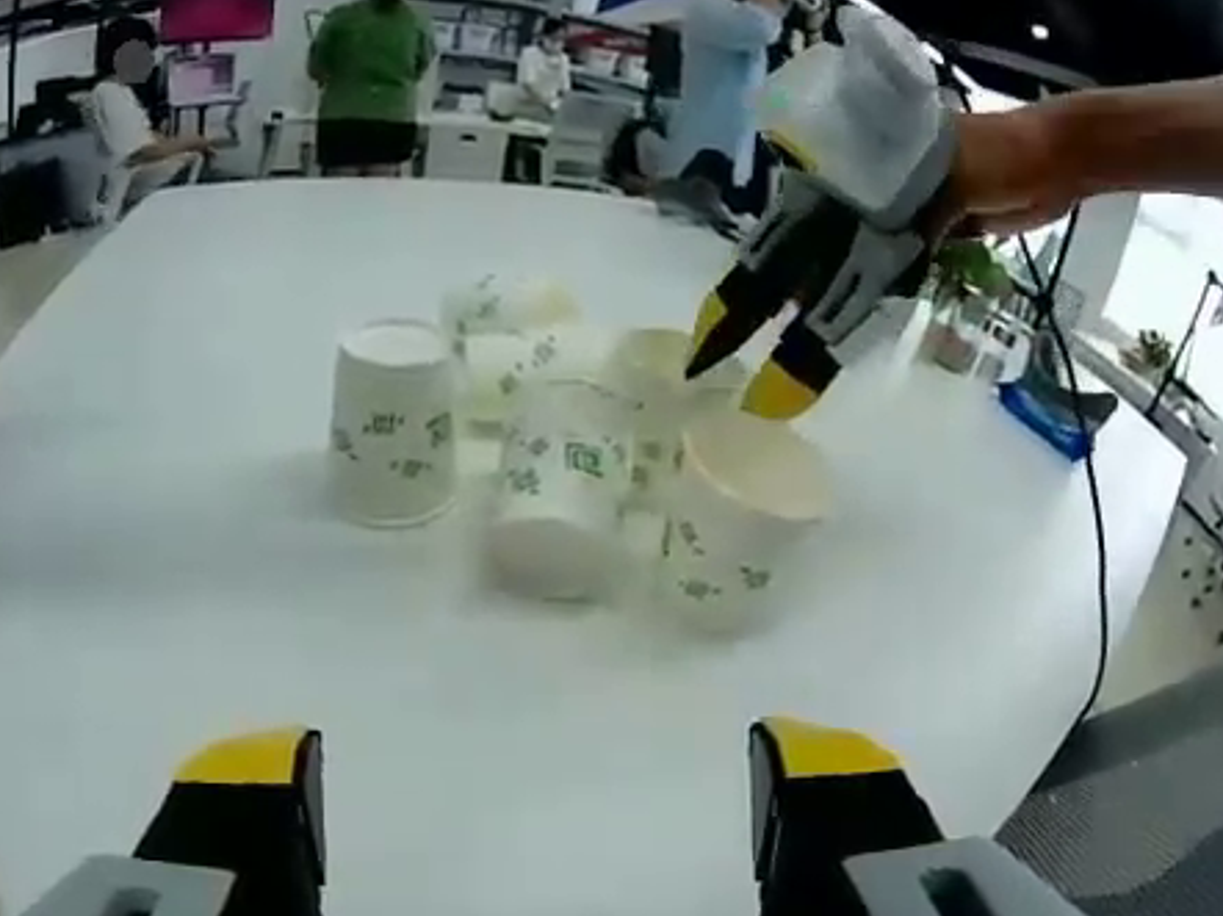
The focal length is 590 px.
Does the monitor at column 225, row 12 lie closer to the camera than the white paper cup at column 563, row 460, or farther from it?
farther
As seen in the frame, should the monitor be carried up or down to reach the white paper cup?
down
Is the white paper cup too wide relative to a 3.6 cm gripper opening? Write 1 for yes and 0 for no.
1
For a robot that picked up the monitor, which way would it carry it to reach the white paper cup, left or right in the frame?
right
